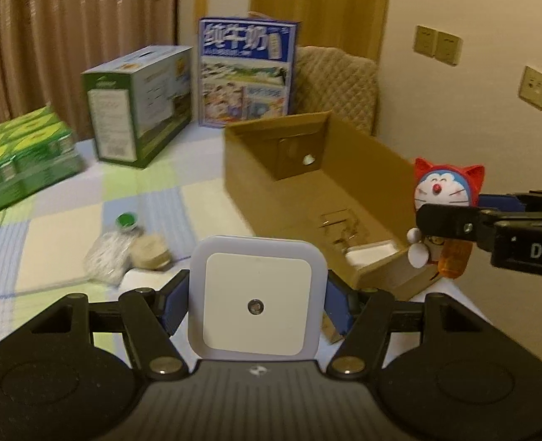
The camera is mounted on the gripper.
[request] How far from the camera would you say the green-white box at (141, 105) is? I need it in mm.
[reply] 524 millimetres.
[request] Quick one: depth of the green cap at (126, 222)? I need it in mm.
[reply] Maybe 427 millimetres.
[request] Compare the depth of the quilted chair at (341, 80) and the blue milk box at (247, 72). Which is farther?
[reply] It would be the quilted chair.
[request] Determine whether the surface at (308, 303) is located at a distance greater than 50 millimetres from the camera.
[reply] yes
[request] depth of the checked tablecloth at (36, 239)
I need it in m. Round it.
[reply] Approximately 0.41 metres.
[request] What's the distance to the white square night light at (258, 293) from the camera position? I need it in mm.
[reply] It's 135 millimetres away.
